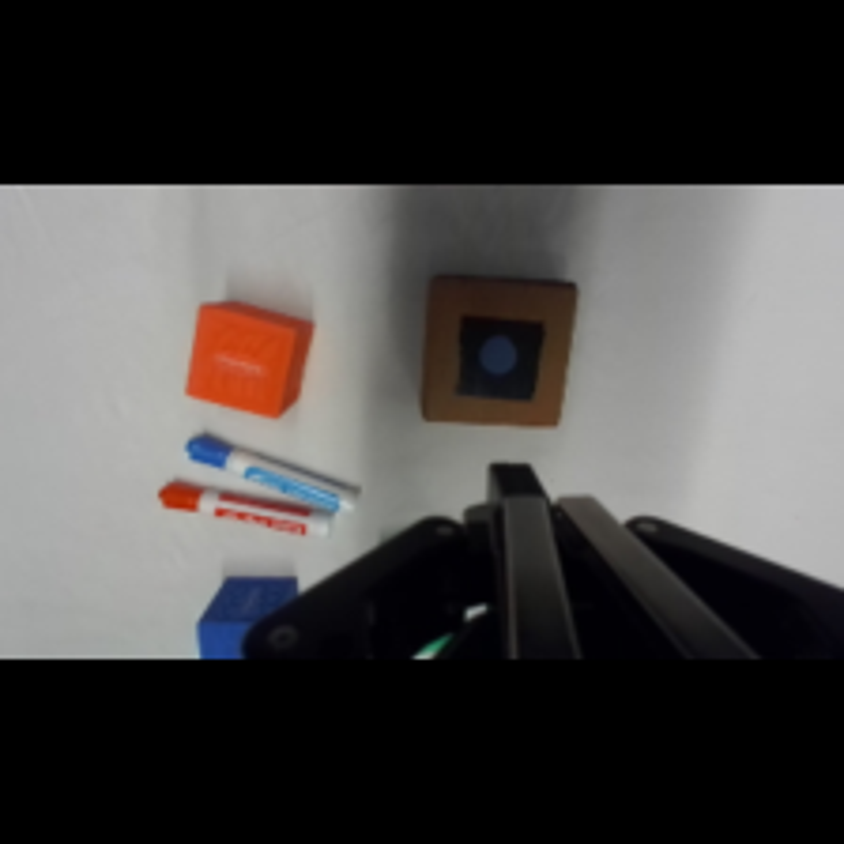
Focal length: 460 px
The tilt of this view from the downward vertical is 14°.
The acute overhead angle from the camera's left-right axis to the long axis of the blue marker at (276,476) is 23°.
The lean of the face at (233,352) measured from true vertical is 89°.
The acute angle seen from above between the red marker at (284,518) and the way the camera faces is 73°.
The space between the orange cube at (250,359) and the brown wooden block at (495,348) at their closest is 0.069 meters.
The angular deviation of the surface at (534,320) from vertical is 89°.
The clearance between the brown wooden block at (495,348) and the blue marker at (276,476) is 0.081 meters.
